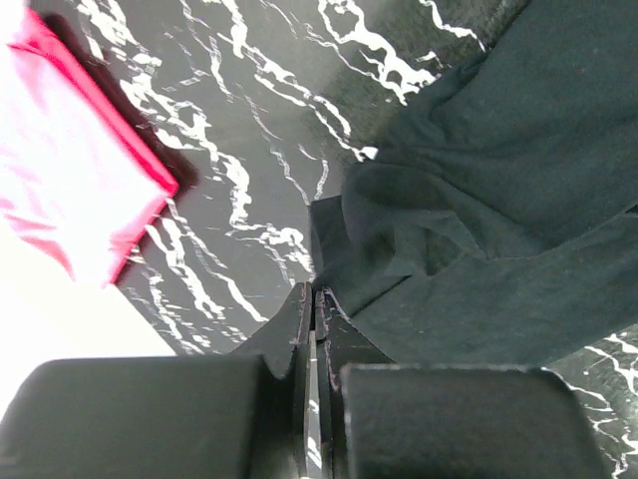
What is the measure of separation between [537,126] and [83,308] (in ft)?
1.702

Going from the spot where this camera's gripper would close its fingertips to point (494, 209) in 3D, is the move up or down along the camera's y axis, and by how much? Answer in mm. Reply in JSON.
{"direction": "up", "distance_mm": 42}

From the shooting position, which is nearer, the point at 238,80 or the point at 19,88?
the point at 238,80

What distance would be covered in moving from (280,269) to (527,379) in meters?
0.326

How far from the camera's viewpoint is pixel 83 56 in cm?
35.8

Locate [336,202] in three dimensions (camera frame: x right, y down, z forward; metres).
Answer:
(0.011, -0.029, 0.274)

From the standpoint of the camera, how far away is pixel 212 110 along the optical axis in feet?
1.057

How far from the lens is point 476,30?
22.9 centimetres

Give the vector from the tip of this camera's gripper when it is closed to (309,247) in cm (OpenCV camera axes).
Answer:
(-0.7, -1.5, 18.5)

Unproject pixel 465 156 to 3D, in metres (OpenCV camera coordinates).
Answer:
(0.095, -0.057, 0.255)

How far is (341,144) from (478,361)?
0.652 feet

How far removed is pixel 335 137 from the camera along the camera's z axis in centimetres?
28.8

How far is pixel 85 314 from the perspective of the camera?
1.575 ft

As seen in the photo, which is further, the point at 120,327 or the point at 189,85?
the point at 120,327

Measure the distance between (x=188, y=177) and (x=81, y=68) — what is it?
14.1 centimetres

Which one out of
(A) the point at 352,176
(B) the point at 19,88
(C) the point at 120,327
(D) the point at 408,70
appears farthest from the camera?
(C) the point at 120,327

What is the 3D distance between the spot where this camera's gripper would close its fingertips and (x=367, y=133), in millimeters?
165

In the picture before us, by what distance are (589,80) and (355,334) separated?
218 mm

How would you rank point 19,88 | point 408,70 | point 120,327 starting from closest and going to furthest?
point 408,70, point 19,88, point 120,327

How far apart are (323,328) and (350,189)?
0.608 ft

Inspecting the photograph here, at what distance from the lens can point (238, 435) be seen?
3.3 centimetres

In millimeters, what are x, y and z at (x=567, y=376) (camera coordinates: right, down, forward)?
(182, 98, 284)

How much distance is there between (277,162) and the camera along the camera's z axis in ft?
1.036

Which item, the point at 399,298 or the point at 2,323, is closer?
the point at 399,298

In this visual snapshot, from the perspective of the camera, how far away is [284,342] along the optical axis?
0.088 metres

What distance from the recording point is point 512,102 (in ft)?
0.761

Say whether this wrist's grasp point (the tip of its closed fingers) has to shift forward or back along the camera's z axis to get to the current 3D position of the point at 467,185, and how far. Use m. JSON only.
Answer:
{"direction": "forward", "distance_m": 0.111}
